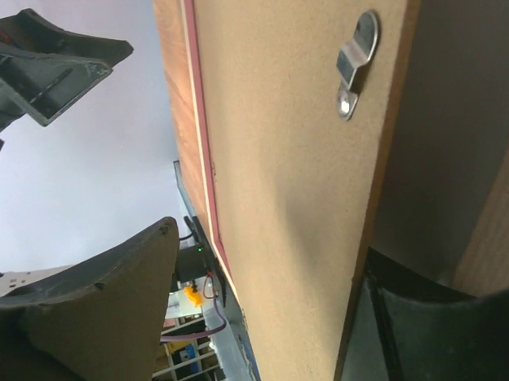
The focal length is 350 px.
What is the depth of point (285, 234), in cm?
17.5
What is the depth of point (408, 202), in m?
0.134
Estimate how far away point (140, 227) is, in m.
0.963
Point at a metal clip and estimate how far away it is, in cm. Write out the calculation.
Position in the image: (356, 53)
Edge pixels: (337, 109), (371, 10)
Span in pixels = √((371 - 337)² + (109 - 10)²) = 105 px
Actual span ≈ 2.8 cm
Depth = focal length · actual span / span in pixels = 350 · 2.8 / 105 = 9.3 cm
